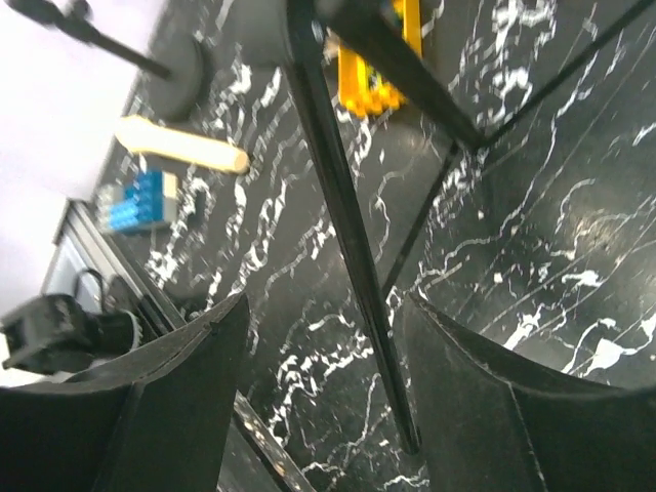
Find the distance between the point at 570,353 and the camera. In inches, please. Digits only.
10
Which is more close to camera, the point at 312,277 or the point at 529,164?
point at 529,164
Now find how far the point at 410,260 is from the point at 112,273. In inches, please. Digits only.
19
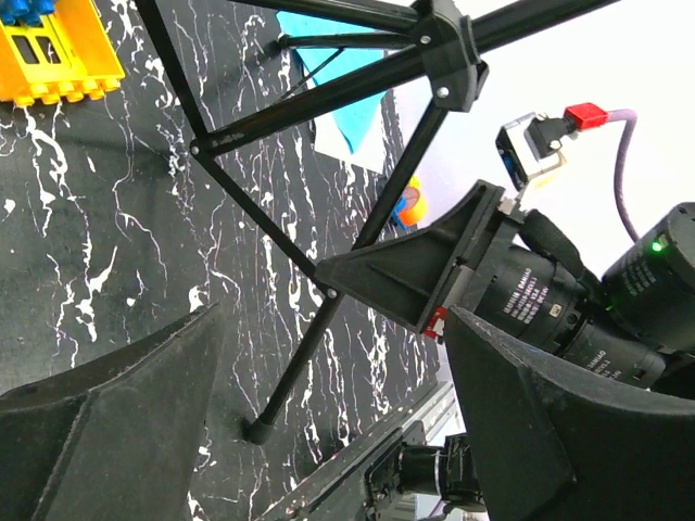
Find the distance between the point at 81,294 and the camera. In inches, please. Digits only.
10
Which is more close to camera, the point at 464,182 or the point at 32,54?
point at 32,54
Now find how far the point at 27,92 is from the point at 365,86. In inches, please. Digits only.
8
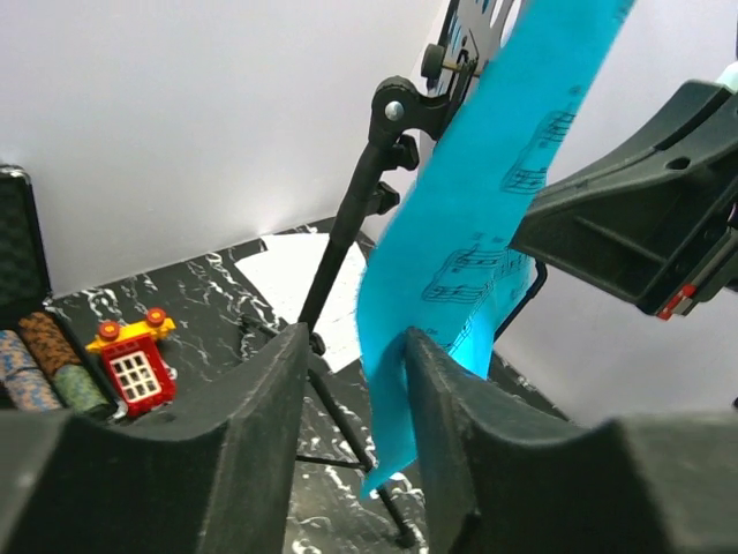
Find the distance between the point at 324,25 and the camera. In inches, please. Digits only.
28
Which is more close to camera, the point at 143,59 or the point at 381,130?
point at 381,130
Now find how far the point at 381,130 is from the point at 36,60. In inches, please. Digits only.
17
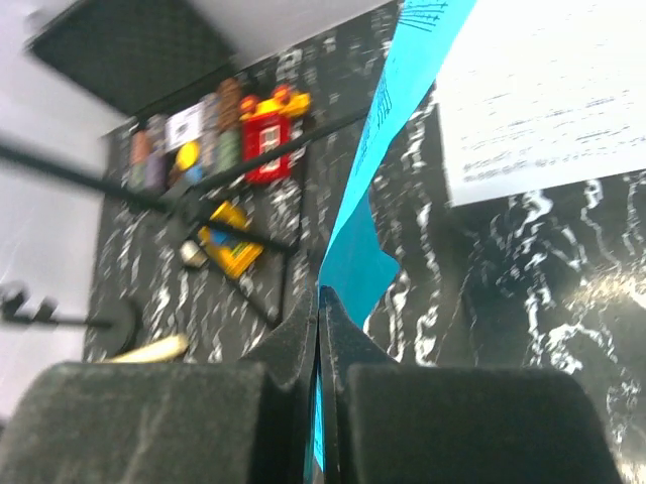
Find the distance between the point at 515,135 and the camera. In inches, please. Digits only.
18
Which is more close to camera, the point at 598,375 or the point at 504,187?
point at 598,375
Now find how far the point at 598,375 is from the point at 175,345. In inches, please. Digits only.
22
